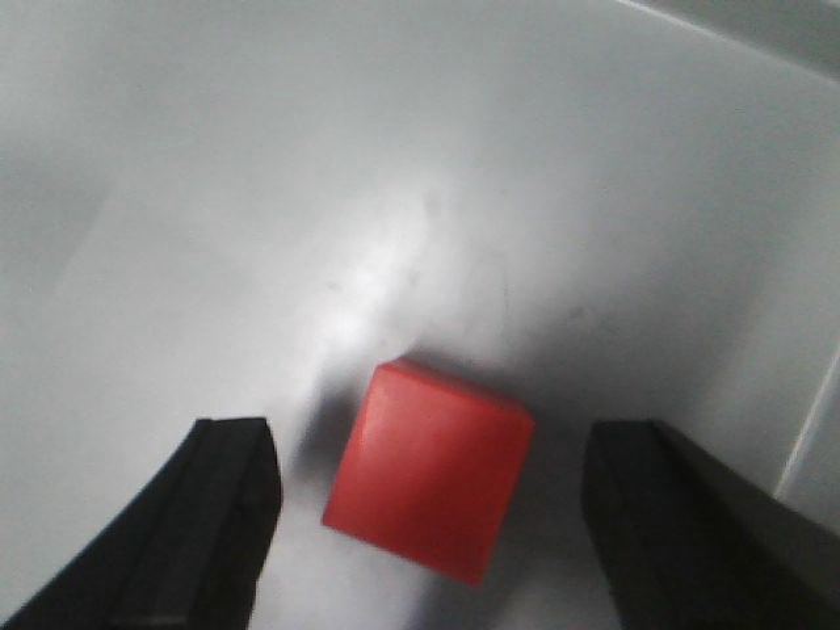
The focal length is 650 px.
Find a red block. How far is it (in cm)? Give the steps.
Location: (436, 449)
Endpoints: (349, 438), (509, 498)
Apparent span = √((509 - 349)² + (498 - 438)²) = 171 px
Physical span ≈ 3.4 cm
Distance from the camera = focal length × physical span / apparent span = 650 × 3.4 / 171 = 12.9 cm
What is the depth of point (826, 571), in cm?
6.9
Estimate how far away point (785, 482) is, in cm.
15.8
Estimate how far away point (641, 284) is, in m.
0.17
